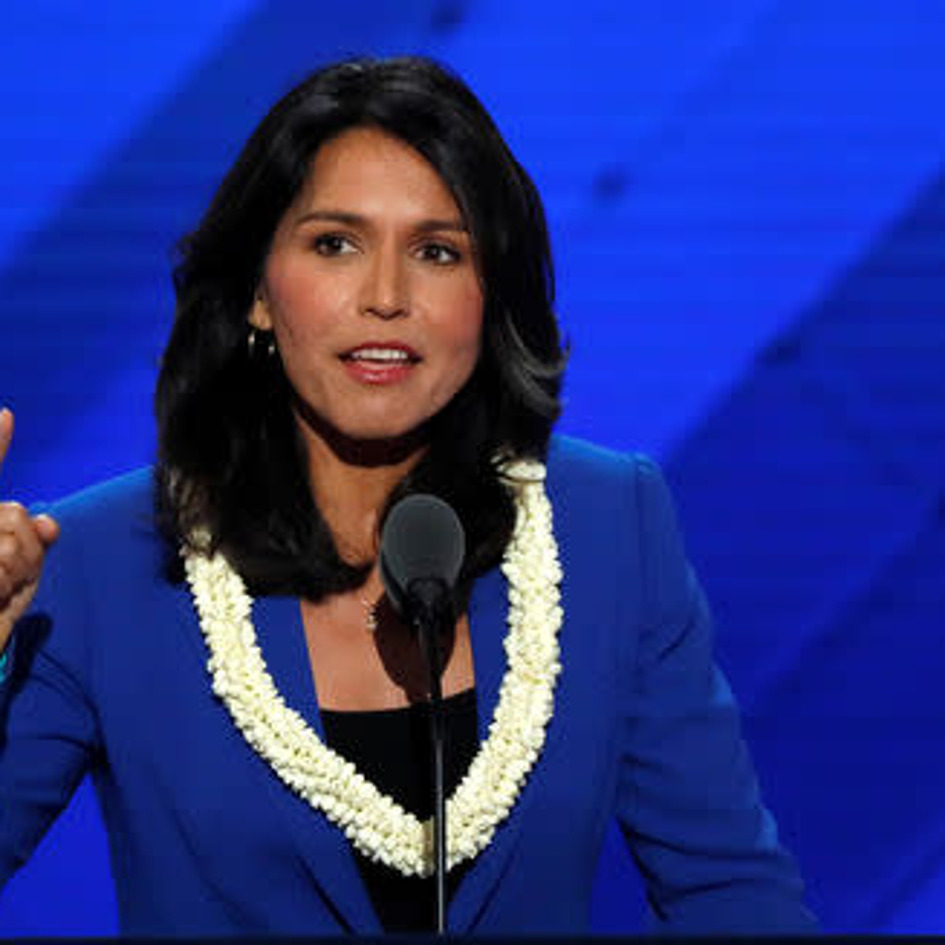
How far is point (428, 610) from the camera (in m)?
7.997
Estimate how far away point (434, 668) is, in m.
7.985
